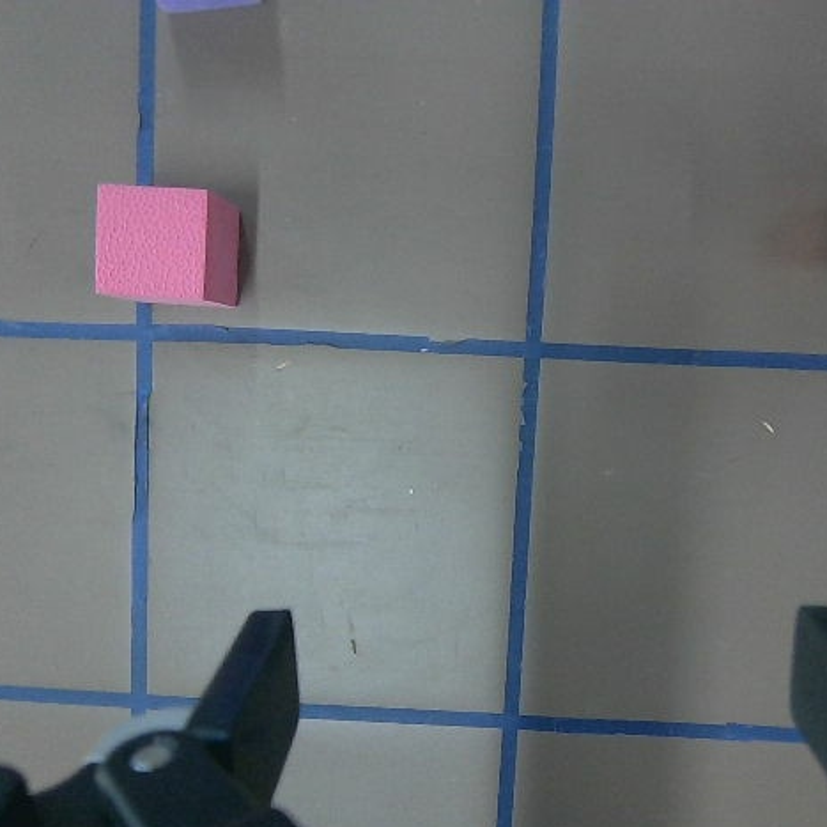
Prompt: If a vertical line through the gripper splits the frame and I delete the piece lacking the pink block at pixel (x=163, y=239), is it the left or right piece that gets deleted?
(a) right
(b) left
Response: a

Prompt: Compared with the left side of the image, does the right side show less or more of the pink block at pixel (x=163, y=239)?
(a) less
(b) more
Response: a

